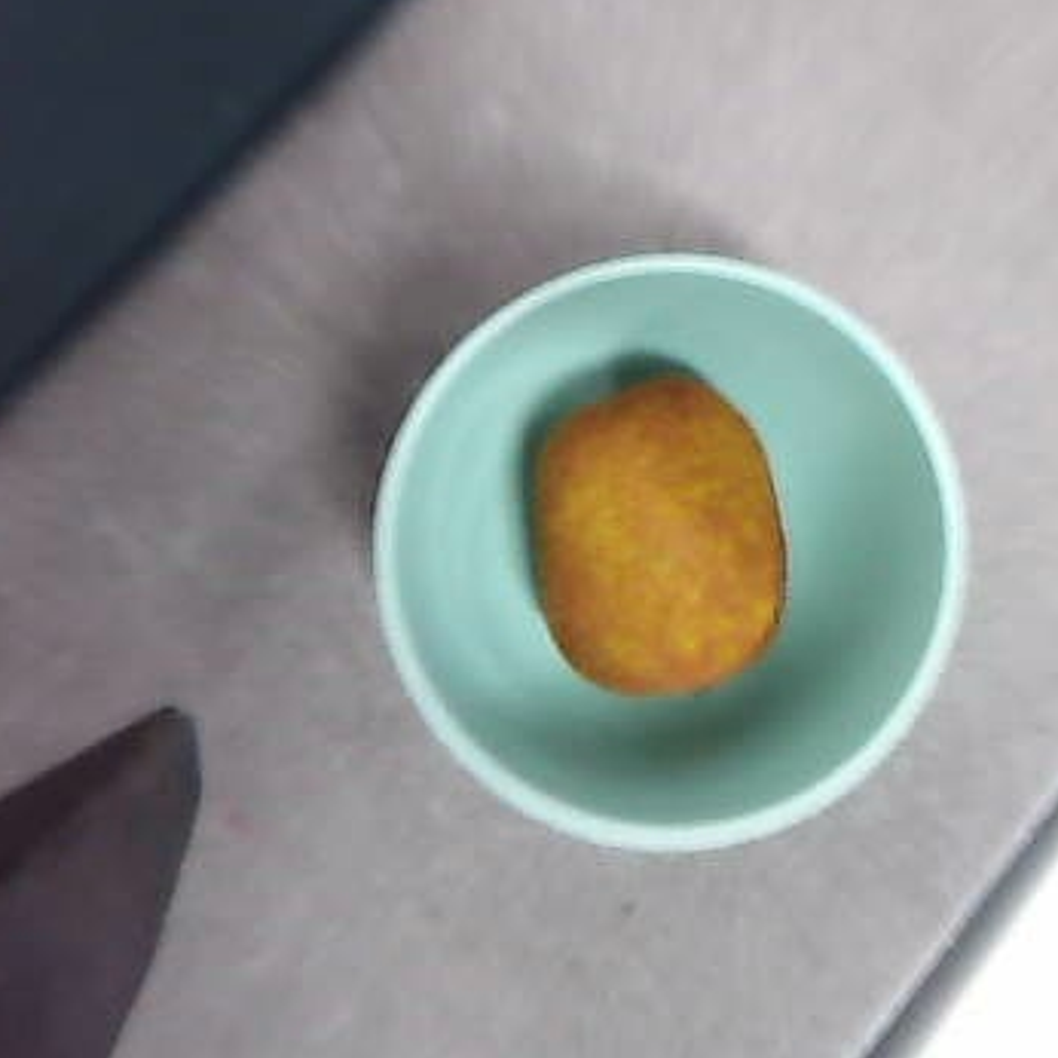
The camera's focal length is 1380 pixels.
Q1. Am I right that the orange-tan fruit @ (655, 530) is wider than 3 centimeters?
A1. yes

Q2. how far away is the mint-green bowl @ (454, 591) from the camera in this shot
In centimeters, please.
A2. approx. 30.7 centimeters

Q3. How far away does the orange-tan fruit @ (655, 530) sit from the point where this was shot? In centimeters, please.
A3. approx. 29.8 centimeters

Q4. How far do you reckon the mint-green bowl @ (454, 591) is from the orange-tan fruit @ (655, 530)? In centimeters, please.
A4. approx. 4.8 centimeters

